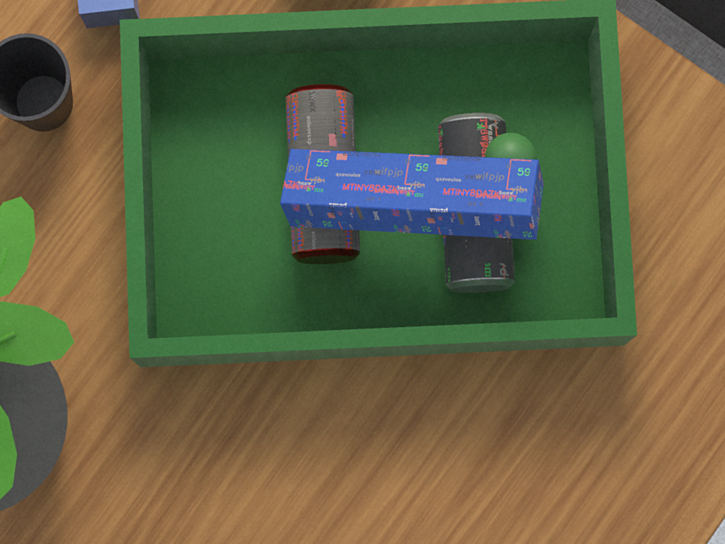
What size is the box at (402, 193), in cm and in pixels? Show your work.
Real span ≈ 19.2 cm
Opposite edges: (283, 188), (541, 199)
Apparent span = sqrt((541 - 283)^2 + (199 - 188)^2) = 258 px
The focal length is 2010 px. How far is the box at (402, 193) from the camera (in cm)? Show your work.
Depth = focal length * real span / apparent span = 2010 * 19.2 / 258 = 149.6 cm
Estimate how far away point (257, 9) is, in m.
1.617
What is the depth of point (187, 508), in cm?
156.1
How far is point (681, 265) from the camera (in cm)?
158.7
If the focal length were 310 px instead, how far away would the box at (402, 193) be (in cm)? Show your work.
Depth = focal length * real span / apparent span = 310 * 19.2 / 258 = 23.1 cm
